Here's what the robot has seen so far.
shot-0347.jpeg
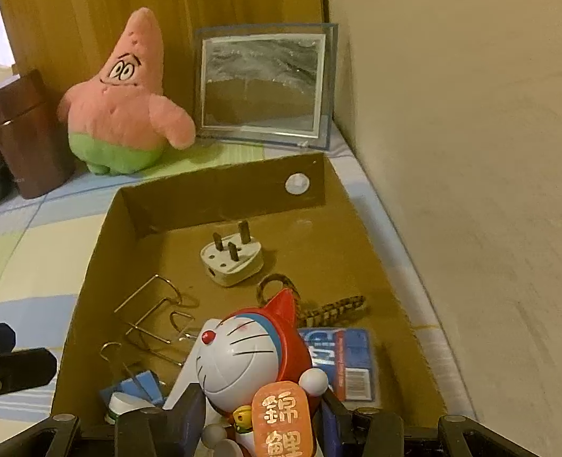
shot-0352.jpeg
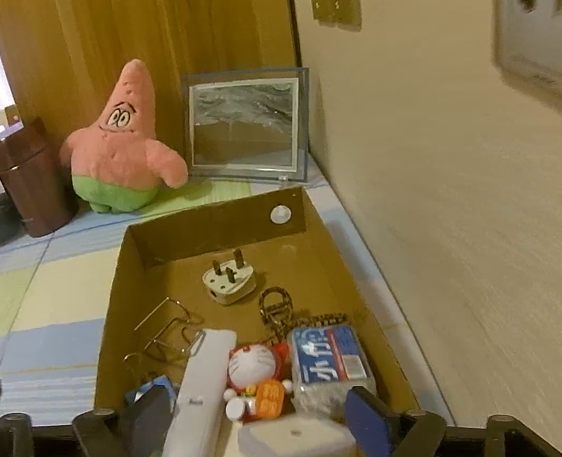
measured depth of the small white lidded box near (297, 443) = 21.9 centimetres
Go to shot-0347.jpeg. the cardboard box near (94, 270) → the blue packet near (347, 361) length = 20.3 centimetres
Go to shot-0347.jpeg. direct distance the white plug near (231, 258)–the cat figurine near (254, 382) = 22.8 centimetres
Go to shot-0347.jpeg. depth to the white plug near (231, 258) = 34.2 centimetres
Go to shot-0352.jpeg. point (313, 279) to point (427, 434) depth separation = 34.6 centimetres
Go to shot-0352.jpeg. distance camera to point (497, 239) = 20.7 centimetres
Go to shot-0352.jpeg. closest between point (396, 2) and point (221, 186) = Point (396, 2)
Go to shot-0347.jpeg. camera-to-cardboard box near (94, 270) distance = 28.8 centimetres
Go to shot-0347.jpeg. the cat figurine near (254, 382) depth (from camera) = 11.7 centimetres
